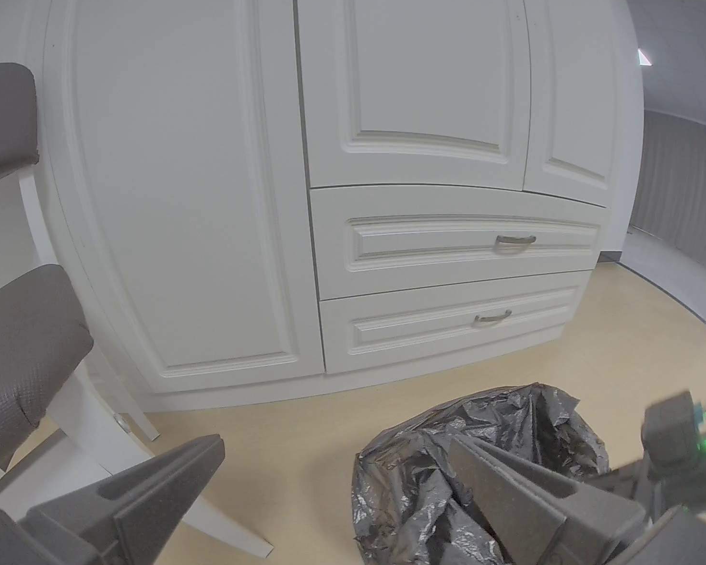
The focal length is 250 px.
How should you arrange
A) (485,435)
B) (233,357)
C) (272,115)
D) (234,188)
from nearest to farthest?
1. (485,435)
2. (272,115)
3. (234,188)
4. (233,357)

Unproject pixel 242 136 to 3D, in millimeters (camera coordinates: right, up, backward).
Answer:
(-142, 198, -290)

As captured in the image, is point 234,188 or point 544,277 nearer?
point 234,188

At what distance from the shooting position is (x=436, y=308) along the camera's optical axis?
49.6 centimetres

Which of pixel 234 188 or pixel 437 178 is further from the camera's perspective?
pixel 437 178

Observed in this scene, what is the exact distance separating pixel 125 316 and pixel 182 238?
0.198 metres

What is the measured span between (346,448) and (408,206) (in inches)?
17.97

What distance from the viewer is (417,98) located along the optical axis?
319 millimetres

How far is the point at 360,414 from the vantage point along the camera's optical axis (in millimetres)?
495

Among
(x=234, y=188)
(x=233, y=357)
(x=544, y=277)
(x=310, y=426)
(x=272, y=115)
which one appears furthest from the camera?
(x=544, y=277)

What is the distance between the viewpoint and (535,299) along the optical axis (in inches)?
22.28

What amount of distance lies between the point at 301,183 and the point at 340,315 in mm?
233

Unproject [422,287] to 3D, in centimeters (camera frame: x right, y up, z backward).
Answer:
(13.1, -0.7, -46.4)

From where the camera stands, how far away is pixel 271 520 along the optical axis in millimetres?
286

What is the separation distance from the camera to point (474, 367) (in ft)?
2.004

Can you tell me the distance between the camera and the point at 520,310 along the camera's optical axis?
563mm

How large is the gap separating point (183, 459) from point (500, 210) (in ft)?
1.749

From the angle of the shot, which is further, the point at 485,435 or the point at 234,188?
the point at 234,188

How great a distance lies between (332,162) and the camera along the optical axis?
1.099ft

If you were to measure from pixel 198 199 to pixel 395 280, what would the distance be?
339 mm

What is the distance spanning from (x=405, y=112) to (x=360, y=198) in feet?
0.474

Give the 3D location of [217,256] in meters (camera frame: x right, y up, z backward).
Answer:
(-0.205, 0.044, -0.348)

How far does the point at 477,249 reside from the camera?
1.491 ft
